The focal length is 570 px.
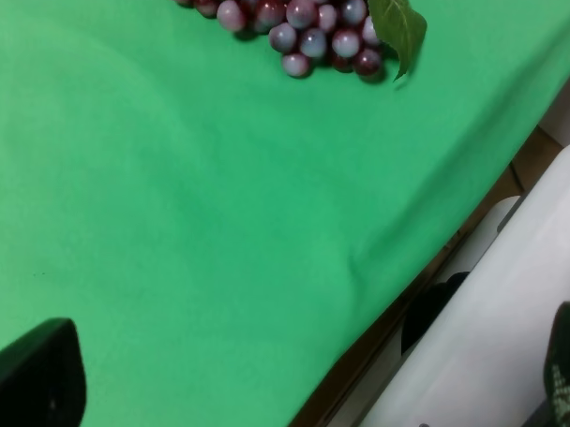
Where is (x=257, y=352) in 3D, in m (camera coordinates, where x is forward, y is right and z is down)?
(0.320, -0.015, 0.078)

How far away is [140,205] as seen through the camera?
0.342m

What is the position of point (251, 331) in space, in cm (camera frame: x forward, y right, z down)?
(32.3, -1.9, 6.7)

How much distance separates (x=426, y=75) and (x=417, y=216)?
9.9 centimetres

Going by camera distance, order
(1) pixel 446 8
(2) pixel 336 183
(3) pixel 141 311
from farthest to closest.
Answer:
(1) pixel 446 8 → (2) pixel 336 183 → (3) pixel 141 311

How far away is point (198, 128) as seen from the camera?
362mm

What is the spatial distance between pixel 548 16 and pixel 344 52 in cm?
16.4

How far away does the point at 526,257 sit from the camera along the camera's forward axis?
541mm

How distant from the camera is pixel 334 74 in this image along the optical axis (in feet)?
1.253

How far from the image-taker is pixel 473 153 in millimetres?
386

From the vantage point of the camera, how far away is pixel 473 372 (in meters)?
0.504

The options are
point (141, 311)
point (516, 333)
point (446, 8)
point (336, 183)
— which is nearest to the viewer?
point (141, 311)

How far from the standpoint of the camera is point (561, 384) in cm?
10.5

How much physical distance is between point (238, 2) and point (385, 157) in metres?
0.136

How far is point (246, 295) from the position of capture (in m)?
0.330

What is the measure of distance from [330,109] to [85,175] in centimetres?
15.9

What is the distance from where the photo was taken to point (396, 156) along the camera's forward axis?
366mm

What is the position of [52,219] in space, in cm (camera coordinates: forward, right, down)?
(33.5, -13.5, 0.4)

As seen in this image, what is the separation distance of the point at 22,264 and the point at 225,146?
13.6cm

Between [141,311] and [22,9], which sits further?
[22,9]

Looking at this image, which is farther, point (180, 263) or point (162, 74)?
point (162, 74)

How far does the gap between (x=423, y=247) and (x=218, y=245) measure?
131 mm

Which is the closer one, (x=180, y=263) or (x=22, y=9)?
(x=180, y=263)
